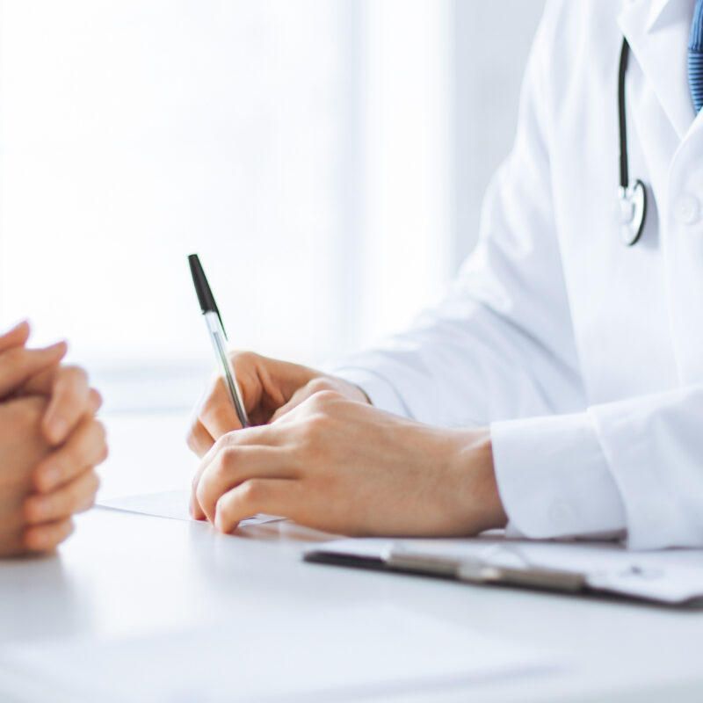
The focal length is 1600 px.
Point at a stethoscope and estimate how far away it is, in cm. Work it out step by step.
Pixel: (628, 189)
Edges: (623, 38), (632, 243)
Apparent span = √((632 − 623)² + (243 − 38)²) = 205 px
True span ≈ 16.3 cm
Depth = focal length × true span / apparent span = 1600 × 16.3 / 205 = 127.2 cm
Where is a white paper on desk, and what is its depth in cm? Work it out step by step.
Pixel: (168, 506)
Edges: (97, 501), (280, 518)
Apparent span = √((280 − 97)² + (518 − 501)²) = 184 px
True span ≈ 13.0 cm
Depth = focal length × true span / apparent span = 1600 × 13.0 / 184 = 113.0 cm
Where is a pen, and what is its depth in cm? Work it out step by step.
Pixel: (216, 335)
Edges: (192, 254), (246, 426)
Apparent span = √((246 − 192)² + (426 − 254)²) = 180 px
True span ≈ 13.1 cm
Depth = focal length × true span / apparent span = 1600 × 13.1 / 180 = 116.4 cm
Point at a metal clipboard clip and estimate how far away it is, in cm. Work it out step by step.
Pixel: (486, 572)
Edges: (384, 560), (586, 584)
Apparent span = √((586 − 384)² + (584 − 560)²) = 203 px
True span ≈ 11.0 cm
Depth = focal length × true span / apparent span = 1600 × 11.0 / 203 = 86.7 cm
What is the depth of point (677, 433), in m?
0.987
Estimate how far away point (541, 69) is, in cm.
146.5
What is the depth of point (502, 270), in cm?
147.6
